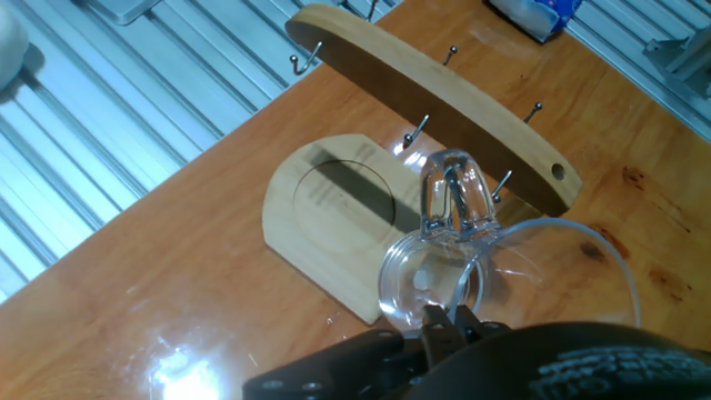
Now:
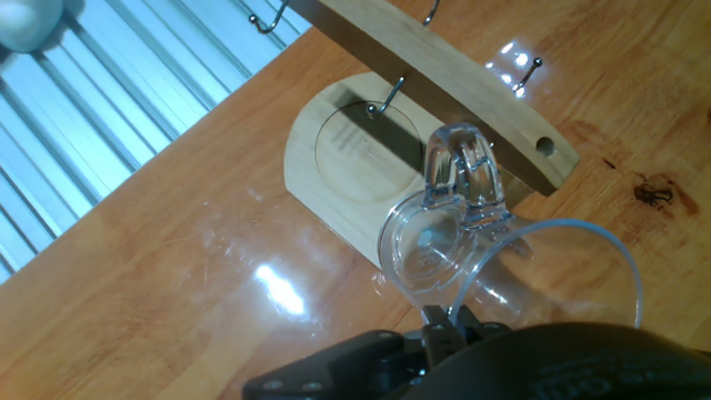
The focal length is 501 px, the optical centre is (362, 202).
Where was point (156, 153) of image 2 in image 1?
[122, 211]
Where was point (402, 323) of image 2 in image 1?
hidden
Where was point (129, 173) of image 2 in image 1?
[92, 232]
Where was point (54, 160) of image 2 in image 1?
[3, 218]
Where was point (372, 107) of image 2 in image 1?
[346, 165]
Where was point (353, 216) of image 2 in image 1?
[334, 267]
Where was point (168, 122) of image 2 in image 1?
[136, 179]
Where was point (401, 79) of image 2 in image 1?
[426, 117]
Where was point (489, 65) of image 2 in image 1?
hidden
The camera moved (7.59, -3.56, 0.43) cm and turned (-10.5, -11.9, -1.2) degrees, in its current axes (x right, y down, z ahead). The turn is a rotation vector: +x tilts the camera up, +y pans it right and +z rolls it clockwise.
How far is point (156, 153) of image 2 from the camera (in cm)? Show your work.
In image 1: (122, 211)
Lens distortion: small
Corrected for the turn = (122, 211) rotated by (10.5, 11.9, 1.2) degrees = (239, 117)
Shift in x = 239 - 156 = 83 px
Pixels from centre = 239 - 362 = -123 px
Depth = (focal length × move right - pixels from centre × move ahead) / shift = (501 × 7.59 - (-123) × 0.43) / 83 = (3802.59 - (-52.89)) / 83 = 3855.48 / 83 = 46.5 cm
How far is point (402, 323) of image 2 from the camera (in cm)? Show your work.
In image 1: hidden, so can't triangulate
Depth by eye ≈ 43.0 cm
